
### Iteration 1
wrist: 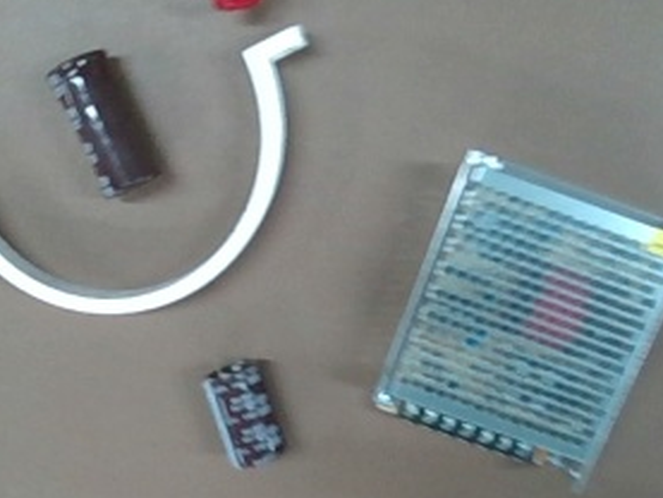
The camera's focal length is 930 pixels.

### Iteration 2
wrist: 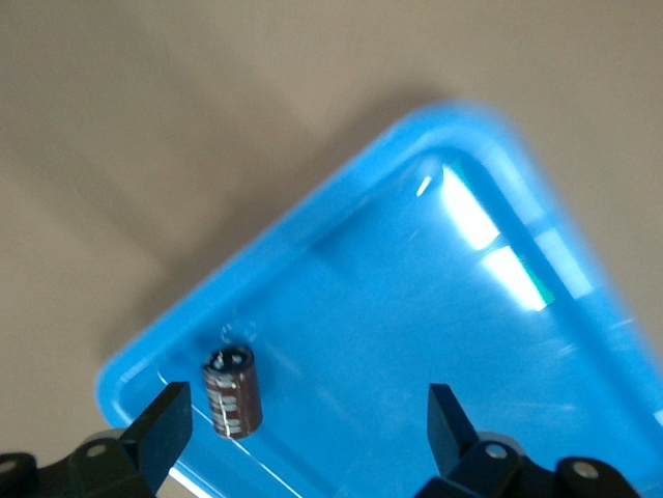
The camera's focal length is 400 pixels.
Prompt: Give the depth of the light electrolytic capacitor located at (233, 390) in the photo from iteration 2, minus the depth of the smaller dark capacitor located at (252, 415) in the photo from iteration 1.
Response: -23.6 cm

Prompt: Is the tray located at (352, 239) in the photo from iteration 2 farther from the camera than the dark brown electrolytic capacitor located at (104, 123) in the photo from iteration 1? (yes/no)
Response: no


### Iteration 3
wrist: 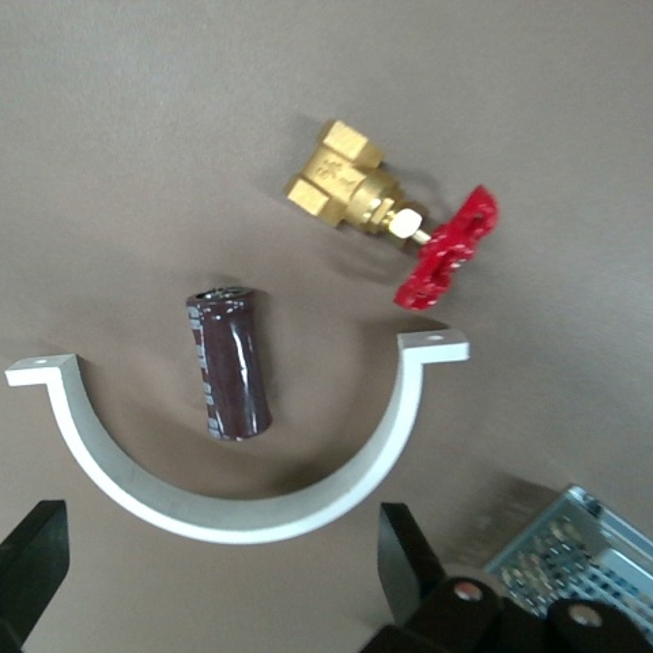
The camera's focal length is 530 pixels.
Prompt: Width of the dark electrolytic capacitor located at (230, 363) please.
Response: ~2.6 cm

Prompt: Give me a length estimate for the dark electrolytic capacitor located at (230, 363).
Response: ~6.5 cm

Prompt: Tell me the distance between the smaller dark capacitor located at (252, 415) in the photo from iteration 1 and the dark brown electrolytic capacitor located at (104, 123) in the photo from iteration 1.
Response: ~15.0 cm

